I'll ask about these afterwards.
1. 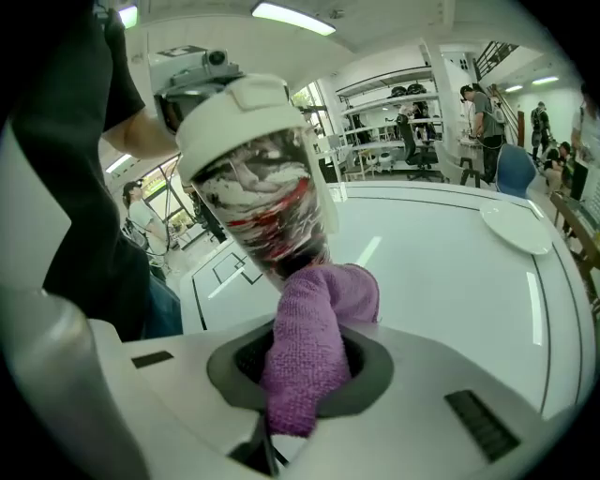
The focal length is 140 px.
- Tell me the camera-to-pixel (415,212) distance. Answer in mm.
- It's 236 millimeters away.
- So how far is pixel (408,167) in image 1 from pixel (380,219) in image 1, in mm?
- About 3112 millimeters.
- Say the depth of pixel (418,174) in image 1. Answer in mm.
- Looks like 1944 millimeters.
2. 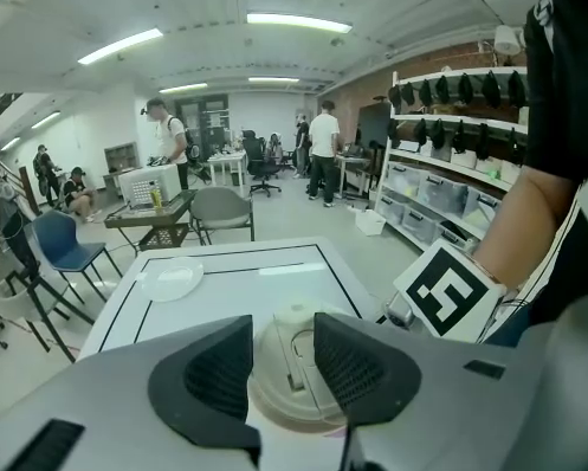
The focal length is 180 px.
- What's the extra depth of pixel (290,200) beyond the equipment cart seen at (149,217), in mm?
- My estimate is 2353 millimeters.
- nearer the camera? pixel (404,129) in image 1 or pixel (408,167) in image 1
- Looks like pixel (404,129) in image 1.
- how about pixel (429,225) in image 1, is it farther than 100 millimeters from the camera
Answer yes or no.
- Yes
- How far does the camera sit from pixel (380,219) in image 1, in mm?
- I'd estimate 267 millimeters.
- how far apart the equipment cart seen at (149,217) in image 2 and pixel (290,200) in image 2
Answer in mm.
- Straight line: 2586 millimeters.
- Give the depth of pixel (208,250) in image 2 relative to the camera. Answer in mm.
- Roughly 496 millimeters from the viewpoint.
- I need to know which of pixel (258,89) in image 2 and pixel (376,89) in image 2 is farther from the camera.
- Pixel (258,89) in image 2 is farther.
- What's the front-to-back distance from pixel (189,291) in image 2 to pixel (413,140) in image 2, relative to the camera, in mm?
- I'd say 1546 millimeters.
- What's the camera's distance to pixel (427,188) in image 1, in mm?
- Close to 277 millimeters.
